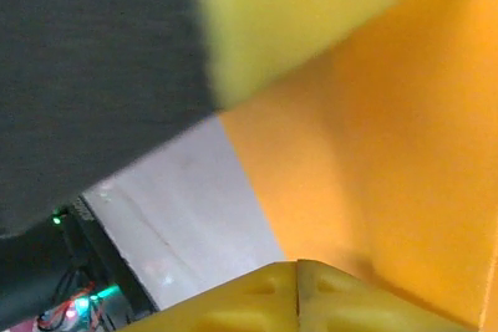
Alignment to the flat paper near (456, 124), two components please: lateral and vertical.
Approximately 2.4cm to the right and 3.7cm up.
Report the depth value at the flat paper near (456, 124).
It's about 7.5cm away.
